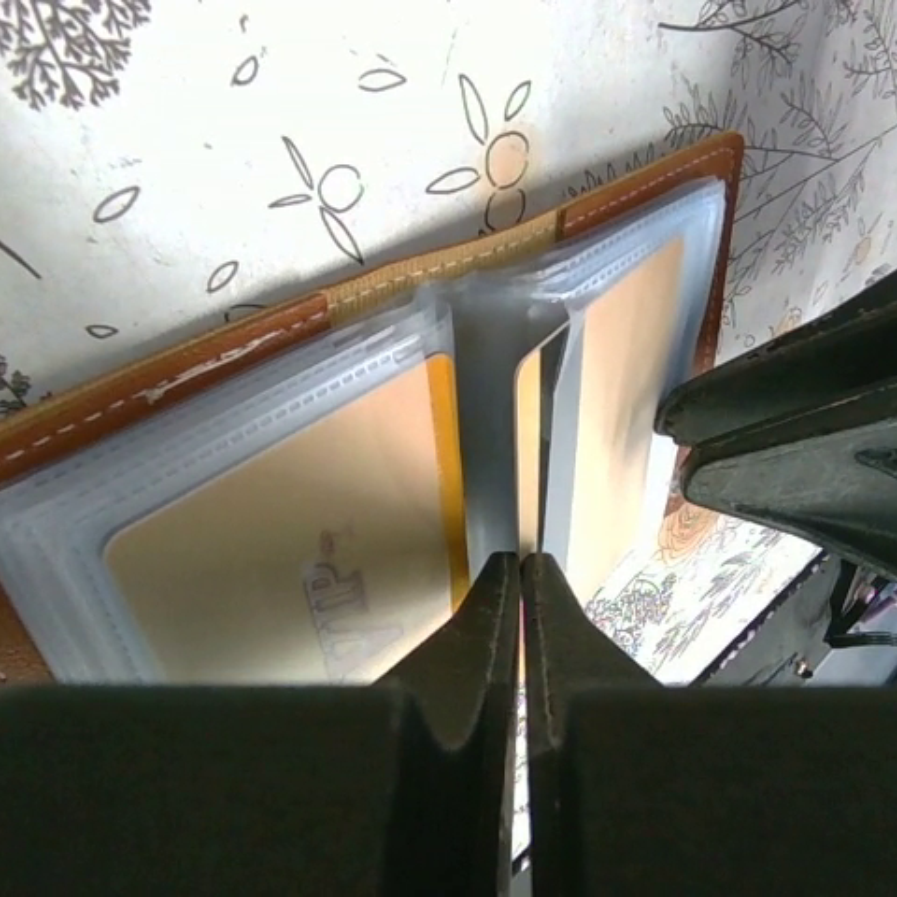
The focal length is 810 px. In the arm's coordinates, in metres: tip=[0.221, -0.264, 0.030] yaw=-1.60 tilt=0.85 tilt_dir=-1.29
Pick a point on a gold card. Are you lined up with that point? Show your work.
Gold card: at (288, 574)
Going straight down, the gripper lands at: (456, 512)
Error right in the picture ≈ -0.041 m
Error up in the picture ≈ 0.019 m (as if seen from straight overhead; perspective puts the point's pixel below the landing spot)
Picture right, in the arm's axes = (cos(yaw), sin(yaw)) = (cos(-1.60), sin(-1.60)) = (-0.029, -1.000)
Picture up, in the arm's axes = (-sin(yaw), cos(yaw)) = (1.000, -0.029)
Move = error right × picture right + error up × picture up = -0.041 × (-0.029, -1.000) + 0.019 × (1.000, -0.029) = (0.020, 0.040) m
New position = tip + move = (0.221, -0.264) + (0.020, 0.040) = (0.241, -0.224) m
Distance to move = √(0.020² + 0.040²) = 0.045 m
Lined up (within 0.02 m)? 0.045 ≥ 0.02, so no
